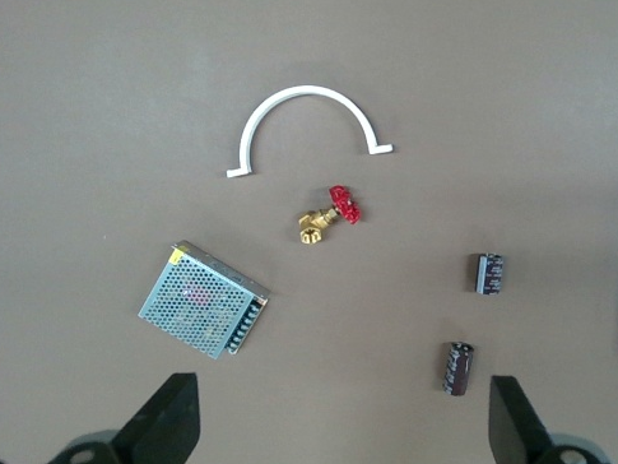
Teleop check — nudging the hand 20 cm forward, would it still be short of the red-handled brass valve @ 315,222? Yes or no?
Yes.
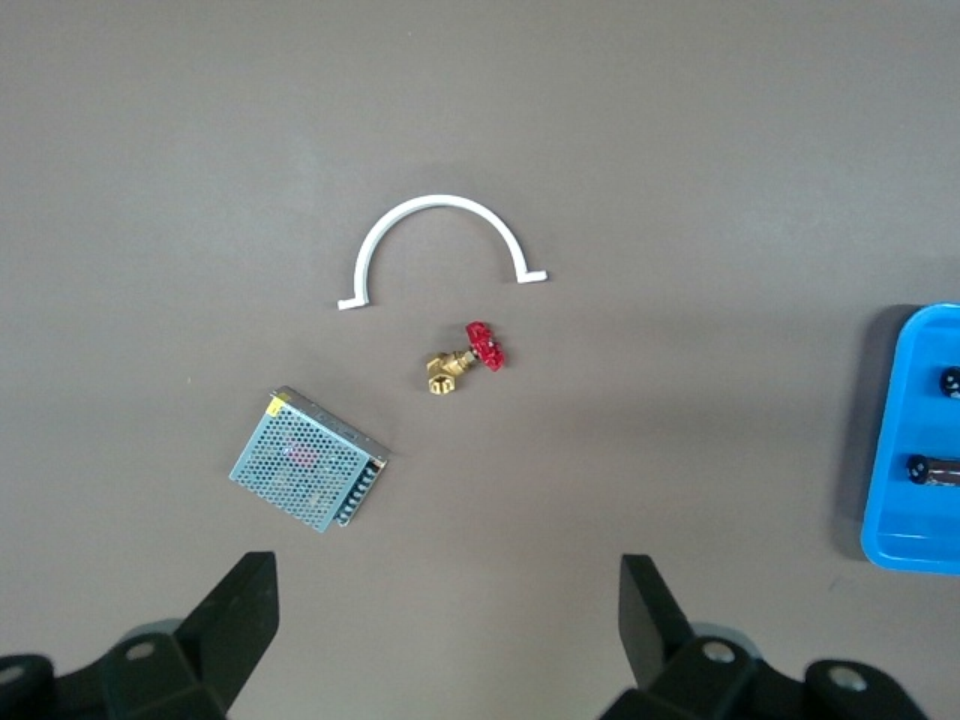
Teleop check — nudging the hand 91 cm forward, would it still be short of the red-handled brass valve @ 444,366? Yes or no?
No.
